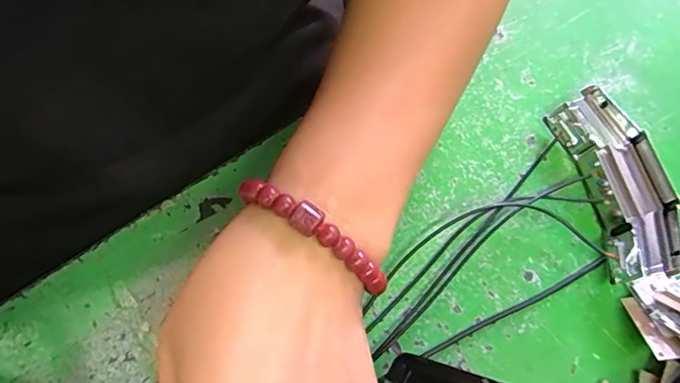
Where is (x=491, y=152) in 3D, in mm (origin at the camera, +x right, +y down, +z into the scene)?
(84, -22, 284)

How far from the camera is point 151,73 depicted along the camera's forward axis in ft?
0.684

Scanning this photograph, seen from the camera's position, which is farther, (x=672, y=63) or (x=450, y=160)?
(x=672, y=63)

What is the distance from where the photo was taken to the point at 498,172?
0.279 m

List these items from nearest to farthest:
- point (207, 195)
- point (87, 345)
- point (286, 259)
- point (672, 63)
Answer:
1. point (286, 259)
2. point (87, 345)
3. point (207, 195)
4. point (672, 63)

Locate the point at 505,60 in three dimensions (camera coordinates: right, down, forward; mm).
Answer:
(100, -79, 306)

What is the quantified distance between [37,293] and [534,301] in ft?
0.783

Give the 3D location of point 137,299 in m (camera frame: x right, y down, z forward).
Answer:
(-0.096, 0.051, 0.247)

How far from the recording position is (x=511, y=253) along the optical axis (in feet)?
0.858

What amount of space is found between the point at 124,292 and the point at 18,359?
52 mm

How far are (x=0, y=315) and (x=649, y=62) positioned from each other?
1.253 ft

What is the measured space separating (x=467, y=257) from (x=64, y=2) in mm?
205

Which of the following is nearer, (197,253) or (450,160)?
(197,253)

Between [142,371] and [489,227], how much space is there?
0.179 metres

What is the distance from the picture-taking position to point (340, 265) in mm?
183

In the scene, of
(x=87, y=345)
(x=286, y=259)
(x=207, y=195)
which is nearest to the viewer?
(x=286, y=259)

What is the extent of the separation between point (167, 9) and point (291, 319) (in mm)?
111

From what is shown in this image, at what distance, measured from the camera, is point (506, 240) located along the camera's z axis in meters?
0.265

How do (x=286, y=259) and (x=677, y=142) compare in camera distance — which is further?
(x=677, y=142)

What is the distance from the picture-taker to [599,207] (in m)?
0.267

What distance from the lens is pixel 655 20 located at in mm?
323

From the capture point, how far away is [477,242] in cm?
26.3

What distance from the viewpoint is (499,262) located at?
10.25 inches
